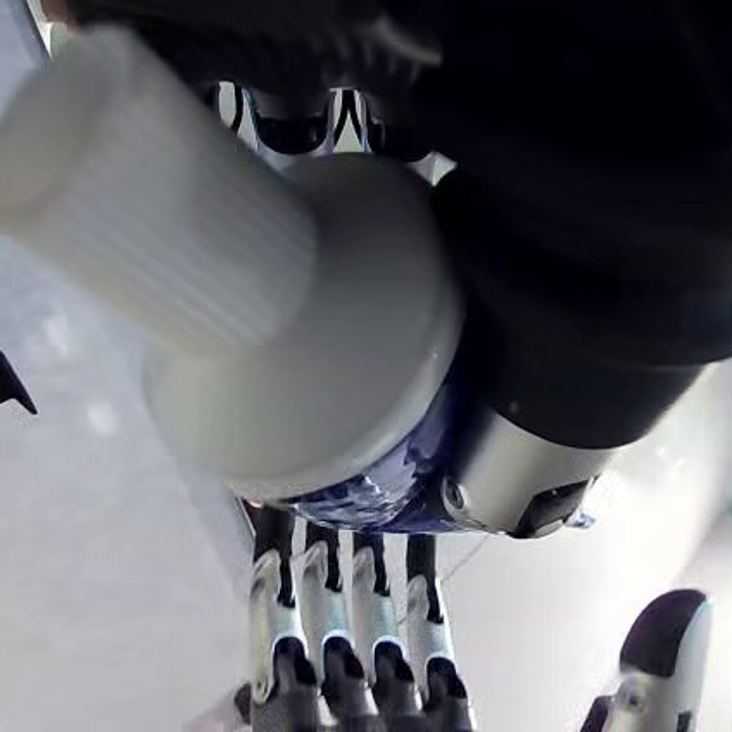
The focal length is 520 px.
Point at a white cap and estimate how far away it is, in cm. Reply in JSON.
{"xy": [109, 171], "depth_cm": 5.6}
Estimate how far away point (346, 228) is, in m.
0.078
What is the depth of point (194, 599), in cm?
53.6
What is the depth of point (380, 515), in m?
0.095
